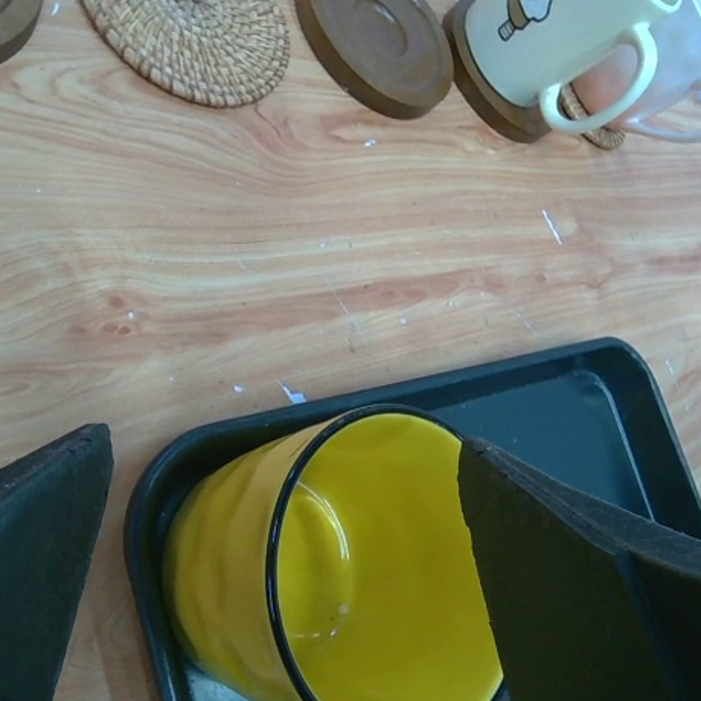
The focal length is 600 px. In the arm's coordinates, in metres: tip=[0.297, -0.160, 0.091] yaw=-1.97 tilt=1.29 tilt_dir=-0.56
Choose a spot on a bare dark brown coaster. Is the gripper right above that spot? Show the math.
Bare dark brown coaster: pixel (383, 49)
Going straight down, the gripper lands at: (248, 459)
Gap right in the picture ≈ 0.093 m
Gap up in the picture ≈ 0.260 m
Picture right, in the arm's axes = (cos(yaw), sin(yaw)) = (cos(-1.97), sin(-1.97)) = (-0.389, -0.921)
Picture up, in the arm's axes = (-sin(yaw), cos(yaw)) = (0.921, -0.389)
Move = gap right · picture right + gap up · picture up = 0.093 · (-0.389, -0.921) + 0.260 · (0.921, -0.389) = (0.203, -0.187) m
Goal = tip + move = (0.297, -0.160) + (0.203, -0.187) = (0.500, -0.347) m
Length of the move = √(0.203² + (-0.187)²) = 0.276 m
Lined up (within 0.02 m)? 0.276 ≥ 0.02, so no
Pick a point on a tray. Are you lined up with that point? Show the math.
Tray: pixel (578, 410)
Going straight down, the gripper lands at: (248, 459)
Gap right in the picture ≈ 0.251 m
Gap up in the picture ≈ 0.077 m
Picture right, in the arm's axes = (cos(yaw), sin(yaw)) = (cos(-1.97), sin(-1.97)) = (-0.389, -0.921)
Picture up, in the arm's axes = (-sin(yaw), cos(yaw)) = (0.921, -0.389)
Move = gap right · picture right + gap up · picture up = 0.251 · (-0.389, -0.921) + 0.077 · (0.921, -0.389) = (-0.027, -0.261) m
Goal = tip + move = (0.297, -0.160) + (-0.027, -0.261) = (0.270, -0.421) m
Length of the move = √((-0.027)² + (-0.261)²) = 0.262 m
Lined up (within 0.02 m)? 0.262 ≥ 0.02, so no
